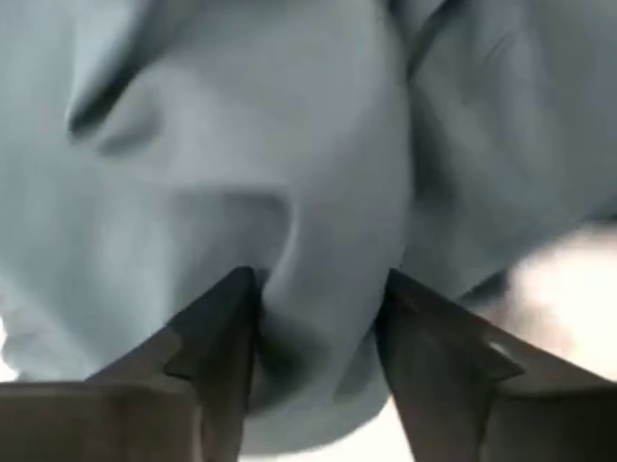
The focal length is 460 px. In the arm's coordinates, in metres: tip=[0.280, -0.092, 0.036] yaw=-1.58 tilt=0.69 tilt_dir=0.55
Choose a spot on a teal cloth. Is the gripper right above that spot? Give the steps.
Teal cloth: pixel (235, 163)
Where the gripper would land: (311, 290)
Gap right in the picture ≈ -0.009 m
Gap up in the picture ≈ 0.026 m
Picture right, in the arm's axes = (cos(yaw), sin(yaw)) = (cos(-1.58), sin(-1.58)) = (-0.009, -1.000)
Picture up, in the arm's axes = (-sin(yaw), cos(yaw)) = (1.000, -0.009)
Move = gap right * picture right + gap up * picture up = -0.009 * (-0.009, -1.000) + 0.026 * (1.000, -0.009) = (0.026, 0.009) m
New position = tip + move = (0.280, -0.092) + (0.026, 0.009) = (0.306, -0.083) m
Distance to move = sqrt(0.026^2 + 0.009^2) = 0.028 m
Lined up (within 0.02 m)? 0.028 >= 0.02, so no
